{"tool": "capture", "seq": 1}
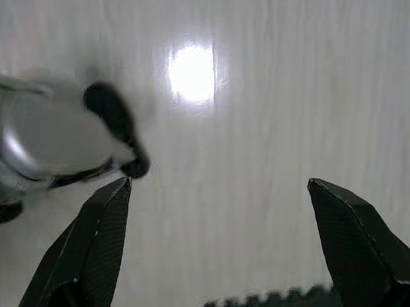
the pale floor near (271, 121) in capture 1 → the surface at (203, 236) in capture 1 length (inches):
10.9
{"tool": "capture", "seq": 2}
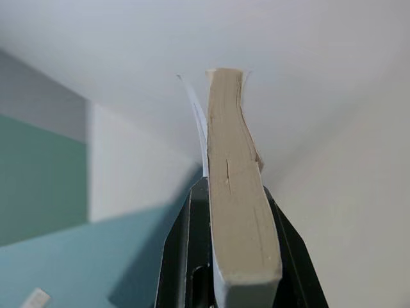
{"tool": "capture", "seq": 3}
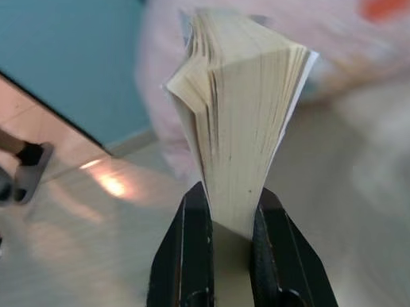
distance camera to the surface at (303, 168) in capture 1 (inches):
25.1
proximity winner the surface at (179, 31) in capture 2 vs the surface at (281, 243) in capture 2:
surface at (281, 243) in capture 2
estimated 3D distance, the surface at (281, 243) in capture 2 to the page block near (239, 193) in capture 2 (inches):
0.7
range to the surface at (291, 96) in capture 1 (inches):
23.6
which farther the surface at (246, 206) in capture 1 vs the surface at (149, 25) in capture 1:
surface at (246, 206) in capture 1
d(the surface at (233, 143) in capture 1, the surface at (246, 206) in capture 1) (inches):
5.4
